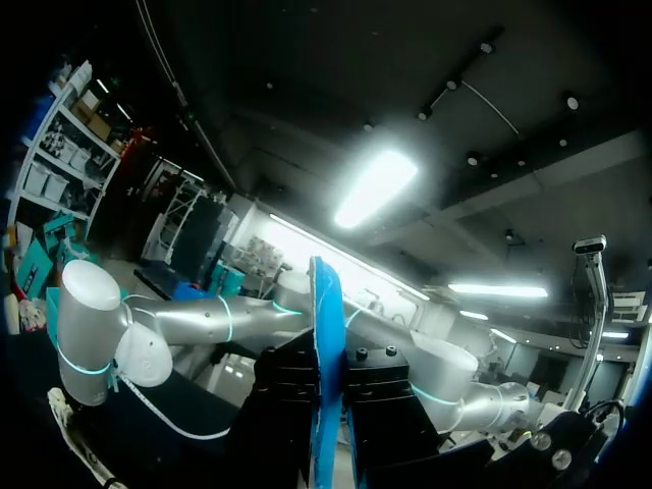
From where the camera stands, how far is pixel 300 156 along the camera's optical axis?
3763mm

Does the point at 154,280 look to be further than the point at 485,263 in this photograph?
No

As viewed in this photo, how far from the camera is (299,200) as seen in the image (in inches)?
229.44

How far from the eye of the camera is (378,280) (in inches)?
239.47

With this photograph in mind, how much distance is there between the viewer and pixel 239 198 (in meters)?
6.041

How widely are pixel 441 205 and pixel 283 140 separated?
2860mm

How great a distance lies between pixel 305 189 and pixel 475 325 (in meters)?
6.909

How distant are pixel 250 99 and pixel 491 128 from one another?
3.256 meters

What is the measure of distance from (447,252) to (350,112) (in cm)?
339.0

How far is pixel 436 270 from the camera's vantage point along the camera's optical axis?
538.1 centimetres

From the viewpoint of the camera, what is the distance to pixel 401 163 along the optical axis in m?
1.791

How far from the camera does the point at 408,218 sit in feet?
12.205

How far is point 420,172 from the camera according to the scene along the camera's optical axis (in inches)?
104.33

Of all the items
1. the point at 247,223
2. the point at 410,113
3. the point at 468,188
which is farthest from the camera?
the point at 247,223

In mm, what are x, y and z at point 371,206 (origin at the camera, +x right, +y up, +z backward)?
(528, 613, -2861)

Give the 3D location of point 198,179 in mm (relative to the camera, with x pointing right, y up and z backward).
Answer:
(-3158, 1683, -4152)

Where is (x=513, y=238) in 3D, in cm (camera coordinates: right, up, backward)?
(306.4, 21.1, -268.1)

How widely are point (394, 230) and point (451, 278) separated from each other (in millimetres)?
2344

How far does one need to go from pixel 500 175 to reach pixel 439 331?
19.532 feet

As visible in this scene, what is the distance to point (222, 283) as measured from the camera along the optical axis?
1.785 metres

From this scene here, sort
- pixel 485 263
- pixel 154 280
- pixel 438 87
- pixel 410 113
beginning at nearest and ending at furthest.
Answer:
pixel 154 280
pixel 438 87
pixel 410 113
pixel 485 263

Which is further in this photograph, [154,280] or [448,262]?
[448,262]

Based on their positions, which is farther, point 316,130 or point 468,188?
point 316,130
